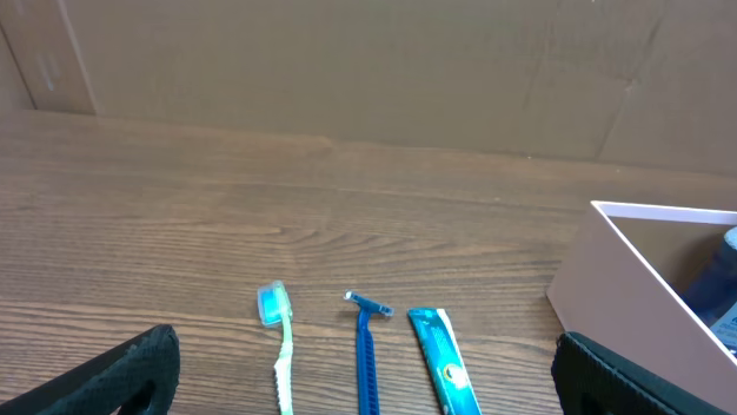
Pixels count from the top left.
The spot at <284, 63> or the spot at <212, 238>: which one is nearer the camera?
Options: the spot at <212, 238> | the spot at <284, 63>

the spot at <212, 238>

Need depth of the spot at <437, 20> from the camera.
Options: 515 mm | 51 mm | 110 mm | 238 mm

515 mm

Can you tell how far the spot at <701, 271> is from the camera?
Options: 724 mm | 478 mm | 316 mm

316 mm

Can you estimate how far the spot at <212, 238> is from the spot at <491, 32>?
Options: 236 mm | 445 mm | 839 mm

445 mm

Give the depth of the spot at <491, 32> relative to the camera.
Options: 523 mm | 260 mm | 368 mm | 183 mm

523 mm

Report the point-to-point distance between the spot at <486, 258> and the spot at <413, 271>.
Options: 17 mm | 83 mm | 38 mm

83 mm

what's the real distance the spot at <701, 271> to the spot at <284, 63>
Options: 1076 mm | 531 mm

531 mm

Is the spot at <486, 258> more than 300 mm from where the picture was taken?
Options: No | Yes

Yes

